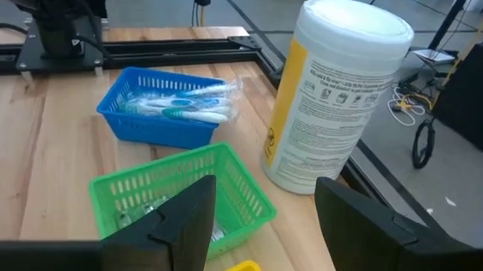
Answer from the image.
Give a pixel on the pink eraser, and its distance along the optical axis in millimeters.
This image doesn't seem to have a pink eraser in it.
